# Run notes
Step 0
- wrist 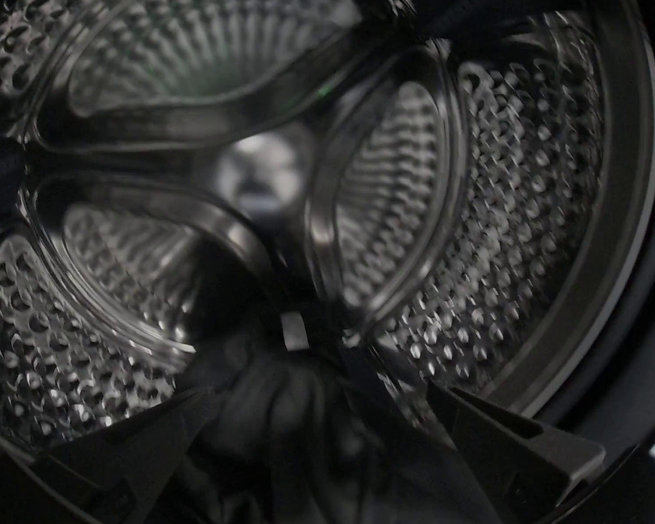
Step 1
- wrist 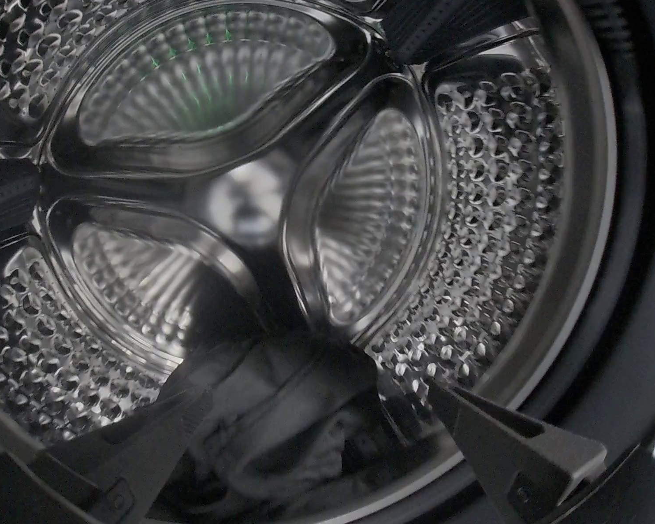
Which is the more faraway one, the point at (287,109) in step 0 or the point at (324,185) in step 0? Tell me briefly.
The point at (324,185) in step 0 sits farther back.
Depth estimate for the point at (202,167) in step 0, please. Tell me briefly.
About 16.8 cm.
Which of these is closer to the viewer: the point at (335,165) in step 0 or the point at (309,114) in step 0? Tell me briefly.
The nearer one is the point at (309,114) in step 0.
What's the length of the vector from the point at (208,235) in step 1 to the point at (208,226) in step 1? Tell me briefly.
approx 0.8 cm
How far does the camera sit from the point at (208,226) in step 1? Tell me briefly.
19.9 cm or so.
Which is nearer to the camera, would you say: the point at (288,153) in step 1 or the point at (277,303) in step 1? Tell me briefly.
That would be the point at (288,153) in step 1.
